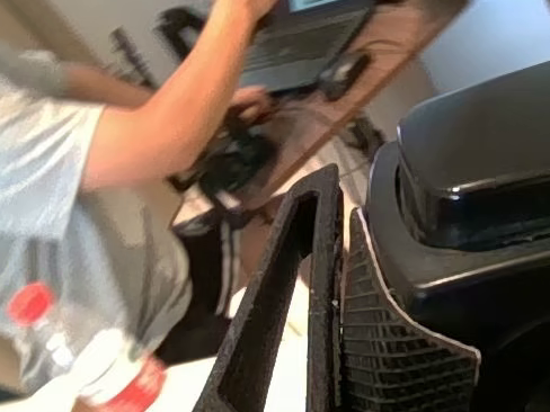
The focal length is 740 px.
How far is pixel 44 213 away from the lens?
98.1cm

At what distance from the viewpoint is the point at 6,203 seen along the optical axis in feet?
3.201

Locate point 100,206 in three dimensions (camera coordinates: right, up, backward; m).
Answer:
(-0.248, -0.002, -1.095)

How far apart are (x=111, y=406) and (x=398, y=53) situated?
0.745 meters

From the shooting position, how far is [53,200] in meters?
0.976

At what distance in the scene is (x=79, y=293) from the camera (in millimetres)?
1076

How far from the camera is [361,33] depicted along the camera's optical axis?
1.300 m

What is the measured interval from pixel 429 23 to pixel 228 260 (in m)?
0.550

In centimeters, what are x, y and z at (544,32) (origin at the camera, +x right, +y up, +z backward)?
(59.8, 38.5, -158.0)

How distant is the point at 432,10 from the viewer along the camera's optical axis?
1.207 metres

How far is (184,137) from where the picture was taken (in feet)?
3.209

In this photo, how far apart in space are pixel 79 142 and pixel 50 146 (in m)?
0.036

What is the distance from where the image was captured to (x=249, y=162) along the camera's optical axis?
1.187 meters

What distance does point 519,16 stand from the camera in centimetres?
157.8

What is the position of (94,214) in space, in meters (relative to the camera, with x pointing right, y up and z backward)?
(-0.255, -0.013, -1.084)
